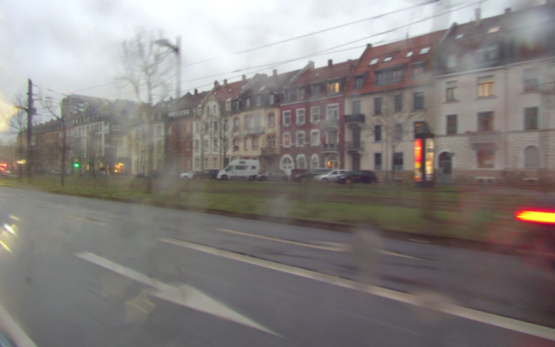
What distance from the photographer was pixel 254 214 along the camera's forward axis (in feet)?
35.0

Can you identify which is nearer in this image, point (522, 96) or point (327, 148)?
point (522, 96)

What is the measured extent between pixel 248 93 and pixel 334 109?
23.1 metres

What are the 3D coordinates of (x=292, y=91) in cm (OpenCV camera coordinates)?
(227, -1189, 5544)

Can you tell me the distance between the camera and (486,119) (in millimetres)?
40702

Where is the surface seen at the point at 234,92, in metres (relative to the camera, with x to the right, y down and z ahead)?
(-8.07, -14.85, 71.13)

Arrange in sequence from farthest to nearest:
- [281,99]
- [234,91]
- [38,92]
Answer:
[234,91]
[281,99]
[38,92]

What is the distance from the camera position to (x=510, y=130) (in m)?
34.2

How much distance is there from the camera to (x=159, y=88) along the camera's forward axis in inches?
681

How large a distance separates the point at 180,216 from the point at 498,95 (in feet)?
114

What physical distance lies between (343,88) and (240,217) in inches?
1613

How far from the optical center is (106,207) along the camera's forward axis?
1524cm

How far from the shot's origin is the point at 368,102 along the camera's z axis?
45582 mm

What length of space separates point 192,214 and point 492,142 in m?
32.5

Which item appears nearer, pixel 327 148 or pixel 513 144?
pixel 513 144

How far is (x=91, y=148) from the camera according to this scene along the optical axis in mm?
53145

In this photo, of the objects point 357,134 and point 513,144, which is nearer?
point 513,144

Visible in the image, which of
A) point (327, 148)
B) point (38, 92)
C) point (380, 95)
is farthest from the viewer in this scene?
point (327, 148)

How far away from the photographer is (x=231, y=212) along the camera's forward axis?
37.1 ft

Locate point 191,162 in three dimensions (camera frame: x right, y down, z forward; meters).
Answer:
(-16.62, -2.15, 74.20)

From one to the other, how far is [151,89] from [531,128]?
33225mm

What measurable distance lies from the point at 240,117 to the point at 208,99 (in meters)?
16.1

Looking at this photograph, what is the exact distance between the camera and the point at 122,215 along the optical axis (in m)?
12.5
